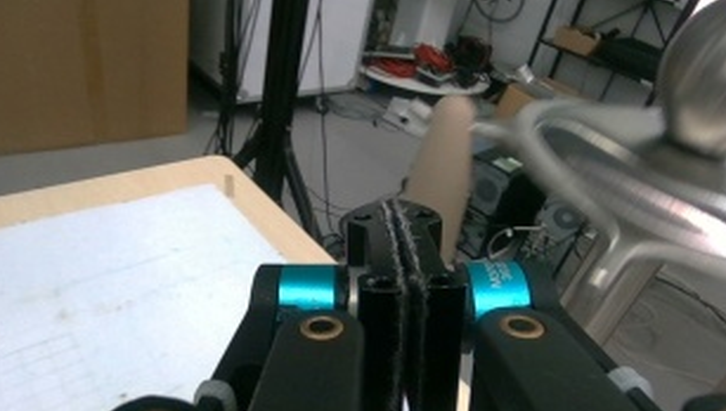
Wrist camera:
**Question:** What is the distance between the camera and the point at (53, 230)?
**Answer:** ~0.62m.

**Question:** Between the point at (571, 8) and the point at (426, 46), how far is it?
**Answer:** ~0.87m.

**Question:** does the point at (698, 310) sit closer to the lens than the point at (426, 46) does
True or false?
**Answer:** True.

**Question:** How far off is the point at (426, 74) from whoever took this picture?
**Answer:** ~2.91m.

